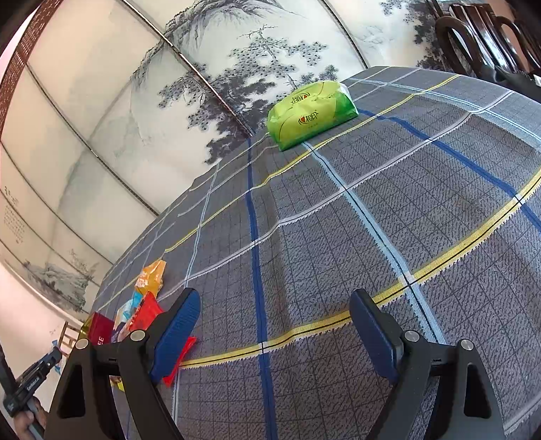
Farther one, point (x=246, y=77) or point (x=230, y=312)?
Answer: point (x=246, y=77)
At what distance from the camera does point (x=286, y=89) appear?
Answer: 604 mm
Depth to point (x=389, y=81), please.
Answer: 307 mm
I want the one farther from the camera, point (x=115, y=316) or point (x=97, y=276).
Answer: point (x=97, y=276)
So how far away from us is point (x=294, y=229) in this picture?
Answer: 193 mm
